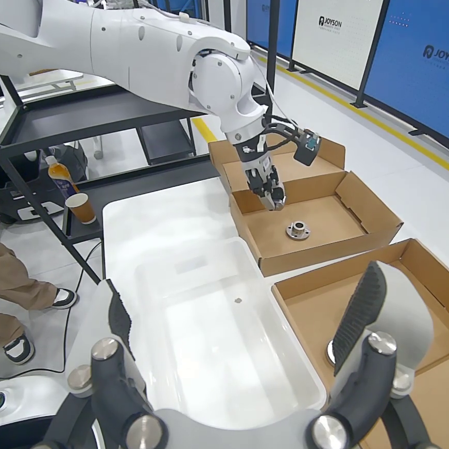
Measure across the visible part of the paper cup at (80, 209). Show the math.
Actual size ~ 11.3 cm
Edge pixels: (74, 194), (86, 224)
Size in pixels = sqrt((86 - 74)**2 + (224 - 194)**2) = 32 px
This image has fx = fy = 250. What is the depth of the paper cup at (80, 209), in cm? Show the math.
Depth = focal length * actual size / size in pixels = 250 * 11.3 / 32 = 88.3 cm
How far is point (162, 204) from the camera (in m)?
0.635
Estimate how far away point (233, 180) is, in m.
0.681
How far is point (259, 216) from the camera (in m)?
0.624
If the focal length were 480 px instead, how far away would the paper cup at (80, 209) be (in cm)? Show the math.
Depth = focal length * actual size / size in pixels = 480 * 11.3 / 32 = 169.5 cm
